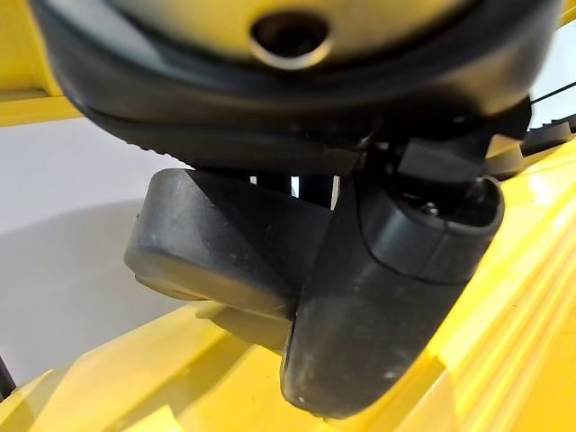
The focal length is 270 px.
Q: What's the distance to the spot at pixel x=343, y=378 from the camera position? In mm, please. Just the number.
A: 75
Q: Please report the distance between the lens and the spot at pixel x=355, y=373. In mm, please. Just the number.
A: 73
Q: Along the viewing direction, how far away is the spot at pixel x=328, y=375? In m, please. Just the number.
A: 0.075
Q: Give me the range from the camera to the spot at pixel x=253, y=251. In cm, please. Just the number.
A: 7.9
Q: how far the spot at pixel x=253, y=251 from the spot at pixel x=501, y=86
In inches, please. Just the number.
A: 2.6
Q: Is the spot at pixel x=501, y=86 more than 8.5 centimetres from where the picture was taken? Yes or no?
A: No
